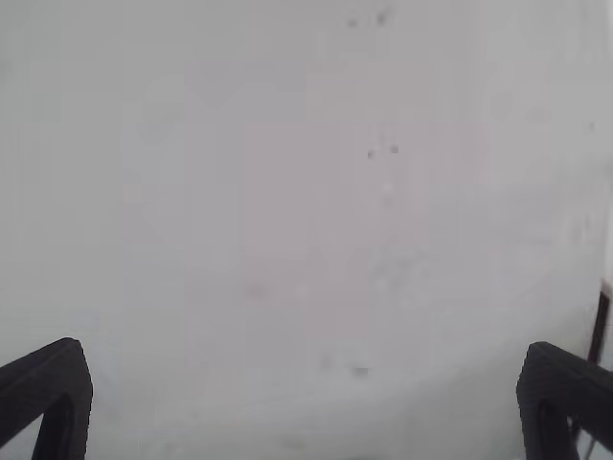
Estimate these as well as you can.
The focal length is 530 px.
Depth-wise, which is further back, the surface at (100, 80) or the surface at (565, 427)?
the surface at (100, 80)

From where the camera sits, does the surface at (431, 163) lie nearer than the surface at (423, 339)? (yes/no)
yes

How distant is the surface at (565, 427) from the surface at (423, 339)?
approx. 368 mm

